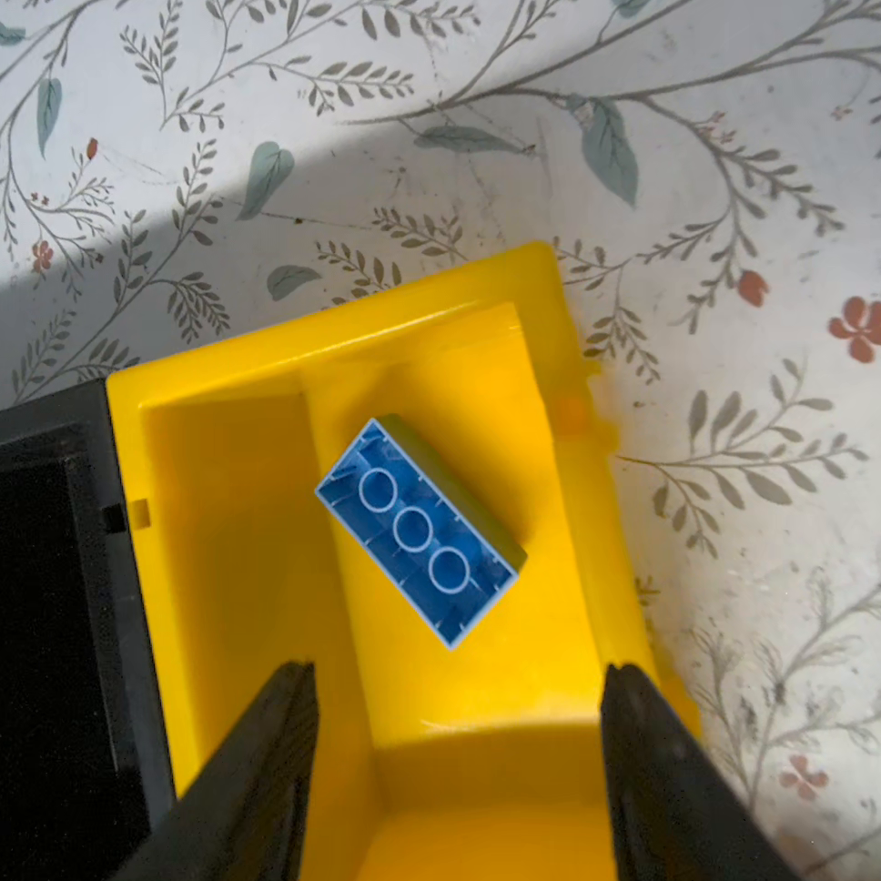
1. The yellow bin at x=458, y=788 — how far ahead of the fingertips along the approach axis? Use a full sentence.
Moving straight along its axis, the tool tip reaches the level of the yellow bin after 60mm.
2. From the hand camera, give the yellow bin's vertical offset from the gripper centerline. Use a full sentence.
On the wrist cam picture, the yellow bin is away from where the fingers aim, vertically, by 127mm down.
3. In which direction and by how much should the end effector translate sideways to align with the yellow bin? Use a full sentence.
The left/right displacement of the yellow bin relative to the tool tip is 3mm to the left.
